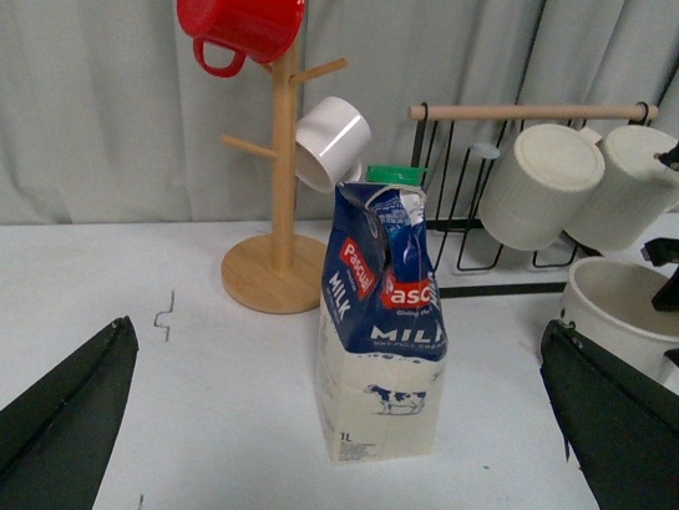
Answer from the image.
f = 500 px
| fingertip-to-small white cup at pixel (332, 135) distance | 367 mm |
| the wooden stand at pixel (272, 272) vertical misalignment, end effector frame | down by 232 mm |
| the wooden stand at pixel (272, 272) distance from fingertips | 408 mm |
